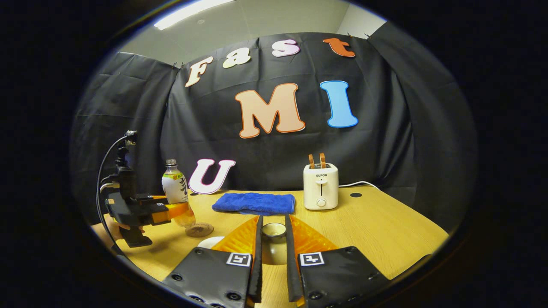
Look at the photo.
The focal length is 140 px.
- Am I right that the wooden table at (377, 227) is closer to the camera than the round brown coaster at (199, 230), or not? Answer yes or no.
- Yes
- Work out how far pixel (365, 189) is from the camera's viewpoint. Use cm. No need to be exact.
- Roughly 58 cm from the viewpoint.
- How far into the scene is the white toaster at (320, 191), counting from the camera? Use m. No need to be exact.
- Looks like 0.44 m.
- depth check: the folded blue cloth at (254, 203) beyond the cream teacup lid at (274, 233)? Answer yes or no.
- Yes
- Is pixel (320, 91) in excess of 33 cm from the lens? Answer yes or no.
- Yes
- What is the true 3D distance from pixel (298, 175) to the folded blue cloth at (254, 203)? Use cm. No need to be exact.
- roughly 34 cm
